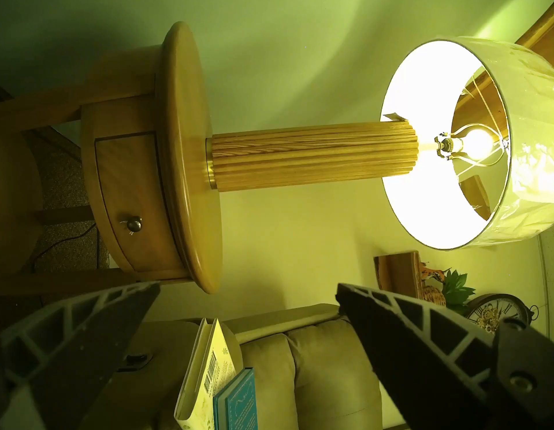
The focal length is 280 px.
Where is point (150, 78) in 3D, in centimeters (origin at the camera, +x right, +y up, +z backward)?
(-15.5, 17.0, -32.2)

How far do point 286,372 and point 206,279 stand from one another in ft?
1.669

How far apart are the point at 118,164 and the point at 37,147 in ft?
2.038

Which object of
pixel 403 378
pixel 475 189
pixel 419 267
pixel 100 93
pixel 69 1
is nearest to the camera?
pixel 403 378

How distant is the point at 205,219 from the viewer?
439 millimetres

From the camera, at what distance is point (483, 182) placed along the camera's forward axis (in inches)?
52.23

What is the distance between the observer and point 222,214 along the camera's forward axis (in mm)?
1379

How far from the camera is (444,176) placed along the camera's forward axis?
0.836 meters

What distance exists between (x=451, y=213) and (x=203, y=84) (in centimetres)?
70.3

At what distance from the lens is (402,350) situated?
72mm

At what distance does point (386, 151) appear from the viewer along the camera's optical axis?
56.1cm

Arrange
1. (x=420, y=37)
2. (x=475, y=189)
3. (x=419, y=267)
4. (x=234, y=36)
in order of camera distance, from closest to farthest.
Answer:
(x=234, y=36) → (x=420, y=37) → (x=419, y=267) → (x=475, y=189)

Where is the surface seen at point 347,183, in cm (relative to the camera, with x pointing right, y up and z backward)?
(37.4, 16.4, -148.5)

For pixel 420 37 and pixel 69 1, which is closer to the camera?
pixel 69 1

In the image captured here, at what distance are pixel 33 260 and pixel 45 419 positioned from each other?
951mm

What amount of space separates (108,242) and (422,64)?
753mm

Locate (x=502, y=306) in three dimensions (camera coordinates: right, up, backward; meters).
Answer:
(1.248, -0.500, -1.424)

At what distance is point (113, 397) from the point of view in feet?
1.110

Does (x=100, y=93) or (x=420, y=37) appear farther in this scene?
(x=420, y=37)

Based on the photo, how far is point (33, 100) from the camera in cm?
30.5

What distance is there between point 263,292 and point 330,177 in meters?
0.873

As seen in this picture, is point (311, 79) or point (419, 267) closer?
point (311, 79)

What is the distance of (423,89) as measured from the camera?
0.705 m
